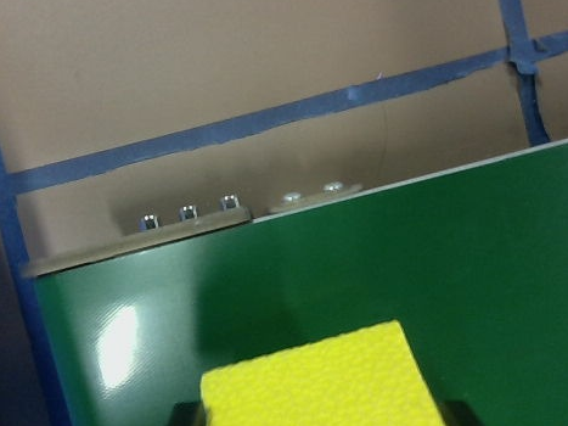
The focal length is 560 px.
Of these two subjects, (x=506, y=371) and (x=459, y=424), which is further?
(x=506, y=371)

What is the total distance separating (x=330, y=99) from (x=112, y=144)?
0.344ft

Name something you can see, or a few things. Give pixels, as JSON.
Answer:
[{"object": "yellow block", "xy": [326, 422]}]

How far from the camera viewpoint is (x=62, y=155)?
26.1 cm

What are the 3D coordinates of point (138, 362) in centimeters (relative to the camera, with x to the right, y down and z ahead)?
(-5.0, 5.1, 19.0)

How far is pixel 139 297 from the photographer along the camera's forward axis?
0.190 meters

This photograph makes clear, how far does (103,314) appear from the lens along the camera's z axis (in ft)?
0.623

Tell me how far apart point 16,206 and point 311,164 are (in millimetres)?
140

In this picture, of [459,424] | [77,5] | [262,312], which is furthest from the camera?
[77,5]

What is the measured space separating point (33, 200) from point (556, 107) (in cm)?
25.7

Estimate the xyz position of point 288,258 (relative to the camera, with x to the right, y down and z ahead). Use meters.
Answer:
(0.002, 0.016, 0.191)

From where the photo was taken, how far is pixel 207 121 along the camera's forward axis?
0.871 feet

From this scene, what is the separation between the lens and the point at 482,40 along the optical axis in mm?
272

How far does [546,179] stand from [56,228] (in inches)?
8.40

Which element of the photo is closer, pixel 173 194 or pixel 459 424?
pixel 459 424

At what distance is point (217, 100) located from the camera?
264mm

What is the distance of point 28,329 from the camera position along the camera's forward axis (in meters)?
0.263

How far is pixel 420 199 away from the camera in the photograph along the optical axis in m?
0.192
